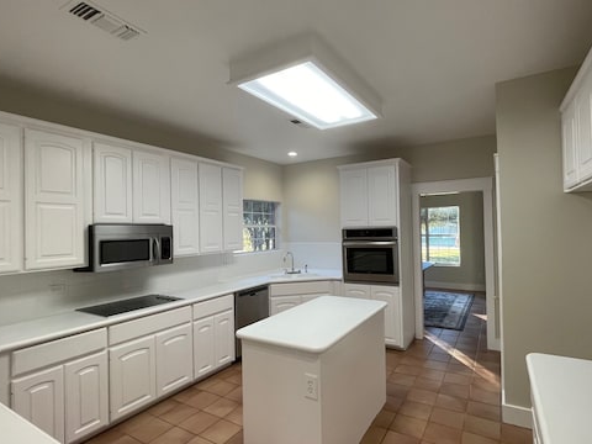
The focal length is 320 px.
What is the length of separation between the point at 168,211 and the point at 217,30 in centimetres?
203

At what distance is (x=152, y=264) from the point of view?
314cm

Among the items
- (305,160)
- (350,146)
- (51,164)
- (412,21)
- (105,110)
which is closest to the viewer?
(412,21)

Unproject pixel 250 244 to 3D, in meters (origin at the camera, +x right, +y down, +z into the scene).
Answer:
(-0.67, 0.35, 4.97)

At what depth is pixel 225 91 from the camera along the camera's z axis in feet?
8.62

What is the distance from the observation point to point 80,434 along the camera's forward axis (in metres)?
2.40

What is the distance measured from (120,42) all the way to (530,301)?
3269 mm

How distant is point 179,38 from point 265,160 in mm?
3245

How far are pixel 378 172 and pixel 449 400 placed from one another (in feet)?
8.46

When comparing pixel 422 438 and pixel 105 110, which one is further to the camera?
pixel 105 110

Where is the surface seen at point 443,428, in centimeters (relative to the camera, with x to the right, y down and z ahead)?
(114, 159, 240)

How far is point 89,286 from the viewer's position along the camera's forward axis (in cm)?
300

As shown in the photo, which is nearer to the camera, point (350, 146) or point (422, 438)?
point (422, 438)

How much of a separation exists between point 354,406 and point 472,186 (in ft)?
10.1

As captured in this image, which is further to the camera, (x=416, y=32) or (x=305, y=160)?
(x=305, y=160)

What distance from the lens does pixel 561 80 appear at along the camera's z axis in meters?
2.21

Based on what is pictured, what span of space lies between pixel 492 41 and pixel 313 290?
10.6 feet

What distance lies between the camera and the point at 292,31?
1.80 m

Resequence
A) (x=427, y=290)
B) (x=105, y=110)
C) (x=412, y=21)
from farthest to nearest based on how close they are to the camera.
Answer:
(x=427, y=290), (x=105, y=110), (x=412, y=21)

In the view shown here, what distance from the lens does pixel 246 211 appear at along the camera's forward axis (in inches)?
196

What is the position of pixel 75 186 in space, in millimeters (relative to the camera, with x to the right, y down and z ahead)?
(-1730, -278, 2675)

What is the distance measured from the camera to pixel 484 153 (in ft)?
12.8

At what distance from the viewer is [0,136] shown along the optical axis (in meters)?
2.28
